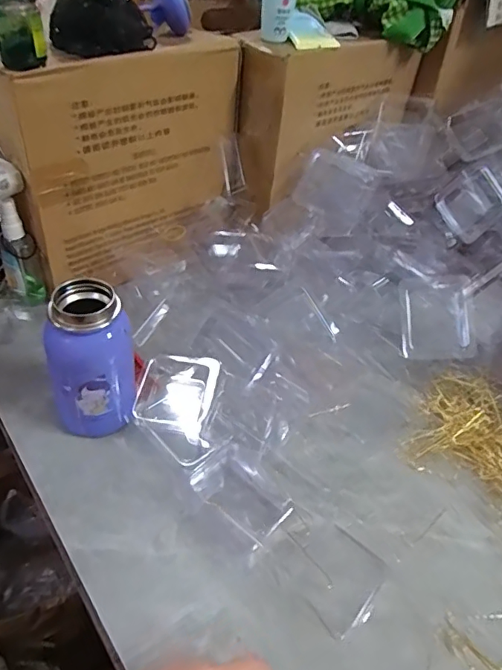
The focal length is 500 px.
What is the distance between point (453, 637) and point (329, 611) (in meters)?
0.089

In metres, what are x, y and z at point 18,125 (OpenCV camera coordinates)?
(-0.238, -0.213, 0.485)

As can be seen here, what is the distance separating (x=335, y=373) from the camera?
1.844 feet

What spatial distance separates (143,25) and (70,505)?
0.483 metres

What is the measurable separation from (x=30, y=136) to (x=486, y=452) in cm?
54.8

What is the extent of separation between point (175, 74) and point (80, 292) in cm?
29.0

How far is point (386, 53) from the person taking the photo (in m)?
0.671

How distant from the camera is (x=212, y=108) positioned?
0.602 m

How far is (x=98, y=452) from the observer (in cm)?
45.9

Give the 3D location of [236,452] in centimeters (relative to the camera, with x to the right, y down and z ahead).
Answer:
(-1.5, 10.8, 46.0)

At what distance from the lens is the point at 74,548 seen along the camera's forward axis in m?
0.390

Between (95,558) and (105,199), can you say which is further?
(105,199)

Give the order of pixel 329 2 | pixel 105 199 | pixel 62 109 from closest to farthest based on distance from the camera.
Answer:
pixel 62 109
pixel 105 199
pixel 329 2

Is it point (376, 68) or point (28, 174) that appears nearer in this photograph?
point (28, 174)

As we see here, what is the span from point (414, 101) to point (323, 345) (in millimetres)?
430

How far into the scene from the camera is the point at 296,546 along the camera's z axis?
41.2 cm

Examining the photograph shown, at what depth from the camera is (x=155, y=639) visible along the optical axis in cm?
35.0

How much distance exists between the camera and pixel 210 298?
23.77 inches

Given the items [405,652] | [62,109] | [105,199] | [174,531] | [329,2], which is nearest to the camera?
[405,652]

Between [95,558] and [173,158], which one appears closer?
[95,558]

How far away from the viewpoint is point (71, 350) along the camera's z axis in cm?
40.2

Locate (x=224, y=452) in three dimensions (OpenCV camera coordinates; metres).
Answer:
(-0.025, 0.107, 0.458)

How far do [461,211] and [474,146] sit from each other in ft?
0.283
